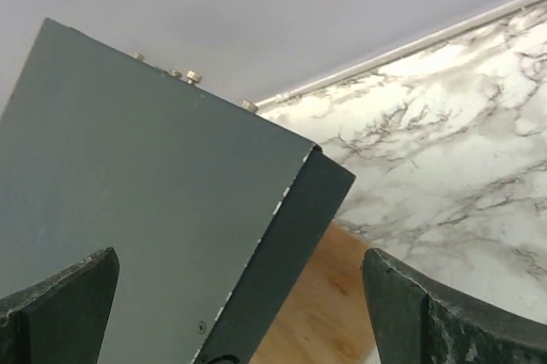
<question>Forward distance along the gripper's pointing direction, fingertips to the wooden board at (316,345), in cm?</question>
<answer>Looks like 10.4 cm.</answer>
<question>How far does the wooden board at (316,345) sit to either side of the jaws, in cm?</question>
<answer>Should be 7.8 cm right.</answer>
